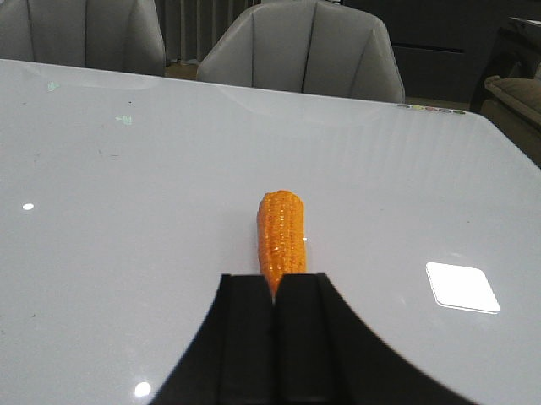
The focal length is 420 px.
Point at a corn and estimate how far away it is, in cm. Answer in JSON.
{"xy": [281, 236], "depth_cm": 35.9}
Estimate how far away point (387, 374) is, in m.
0.072
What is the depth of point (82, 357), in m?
0.283
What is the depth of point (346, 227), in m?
0.452
